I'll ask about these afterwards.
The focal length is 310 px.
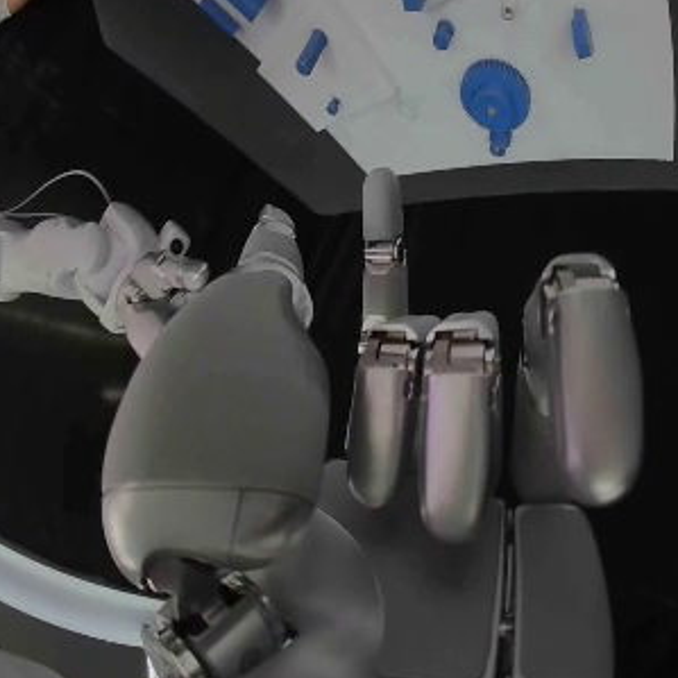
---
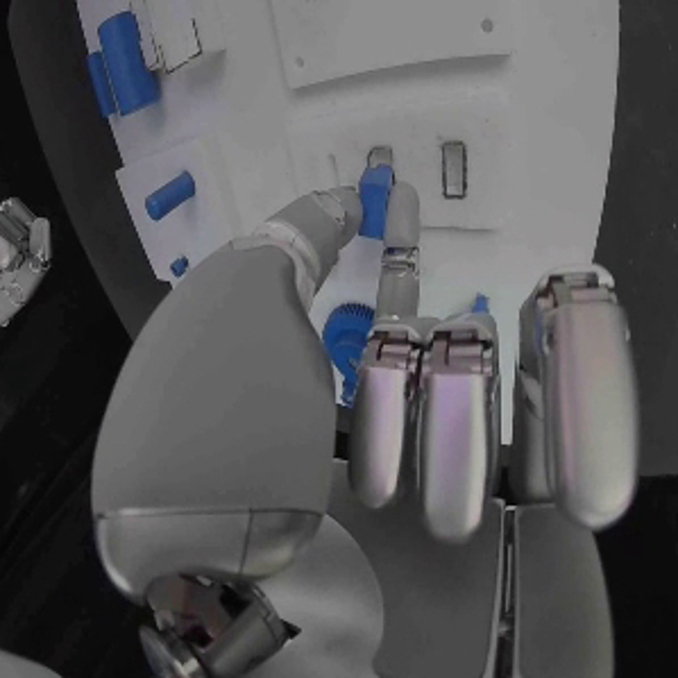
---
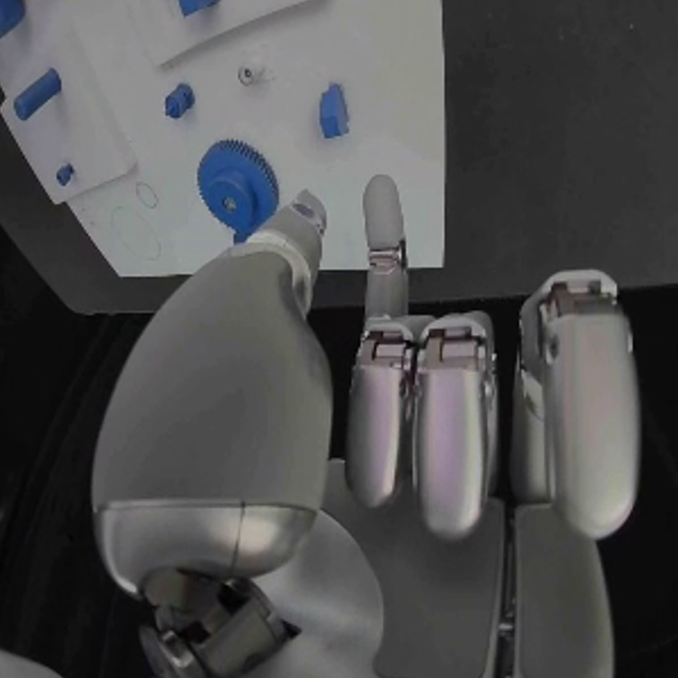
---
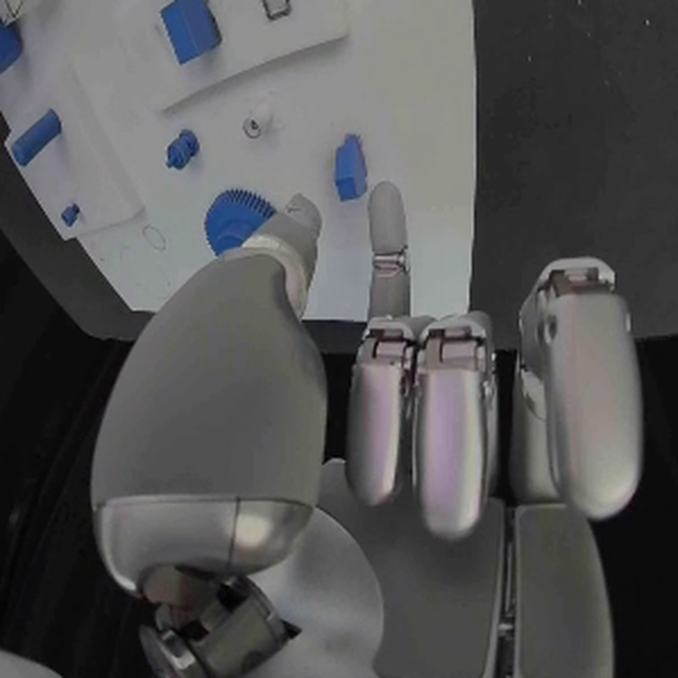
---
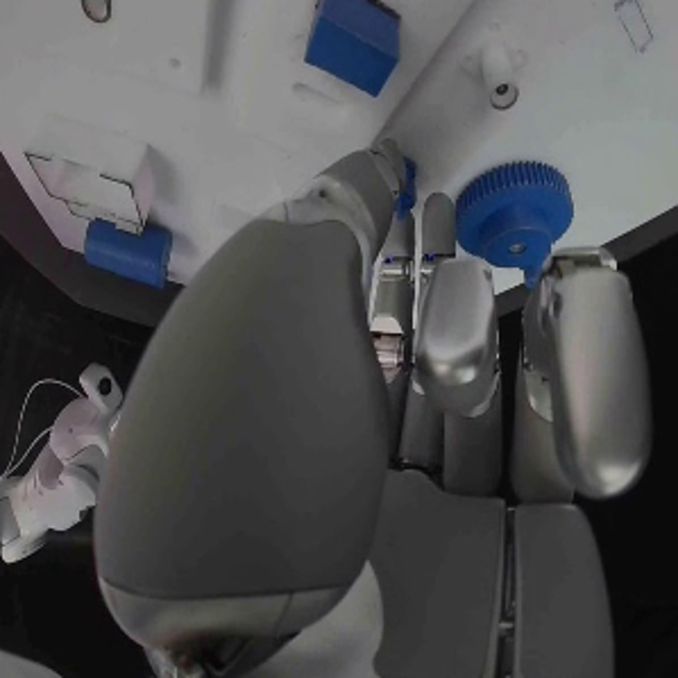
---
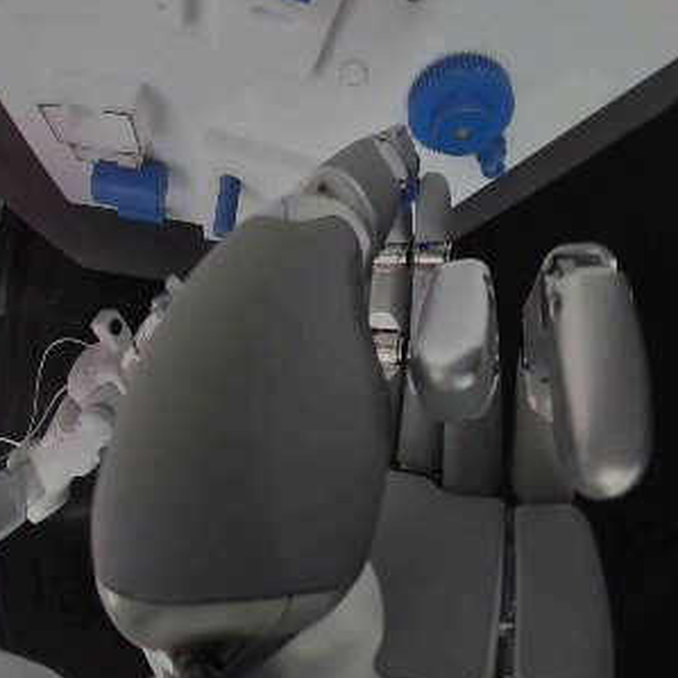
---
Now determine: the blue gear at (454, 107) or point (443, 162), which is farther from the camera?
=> point (443, 162)
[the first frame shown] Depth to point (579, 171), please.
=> 21.6 cm
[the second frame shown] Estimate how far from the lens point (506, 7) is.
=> 7.9 cm
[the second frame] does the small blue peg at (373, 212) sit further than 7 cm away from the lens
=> yes
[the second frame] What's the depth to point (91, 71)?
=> 16.8 cm
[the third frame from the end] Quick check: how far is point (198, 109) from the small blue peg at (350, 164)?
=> 9.0 cm
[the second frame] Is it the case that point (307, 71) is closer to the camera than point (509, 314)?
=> yes
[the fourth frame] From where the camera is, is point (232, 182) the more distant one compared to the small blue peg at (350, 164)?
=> yes
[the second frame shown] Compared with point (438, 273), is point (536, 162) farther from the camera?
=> no
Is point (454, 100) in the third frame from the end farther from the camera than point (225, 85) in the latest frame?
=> no
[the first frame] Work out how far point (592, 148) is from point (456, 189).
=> 17.5 cm
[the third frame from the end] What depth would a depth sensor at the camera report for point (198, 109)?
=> 13.5 cm
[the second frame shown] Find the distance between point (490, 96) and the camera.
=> 10.5 cm
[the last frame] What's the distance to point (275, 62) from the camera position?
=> 11.8 cm
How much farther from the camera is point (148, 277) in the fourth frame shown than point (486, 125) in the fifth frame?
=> 16.3 cm
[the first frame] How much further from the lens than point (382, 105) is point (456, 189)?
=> 6.1 cm
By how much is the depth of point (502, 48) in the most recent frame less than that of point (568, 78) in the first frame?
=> 4.5 cm
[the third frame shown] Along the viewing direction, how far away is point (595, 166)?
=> 13.9 cm
